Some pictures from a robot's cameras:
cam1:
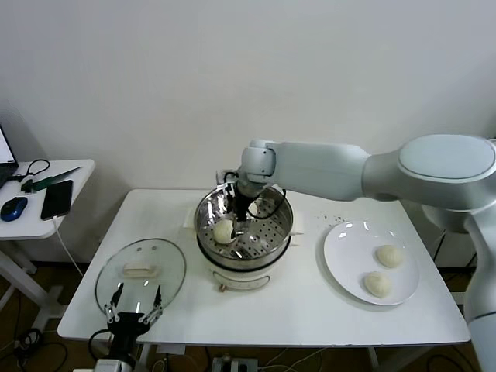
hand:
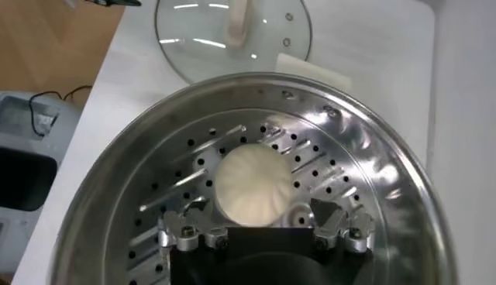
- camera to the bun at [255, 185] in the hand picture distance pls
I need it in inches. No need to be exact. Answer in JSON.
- {"estimate_in": 8}
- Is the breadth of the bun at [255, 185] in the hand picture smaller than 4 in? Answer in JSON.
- {"estimate": true}
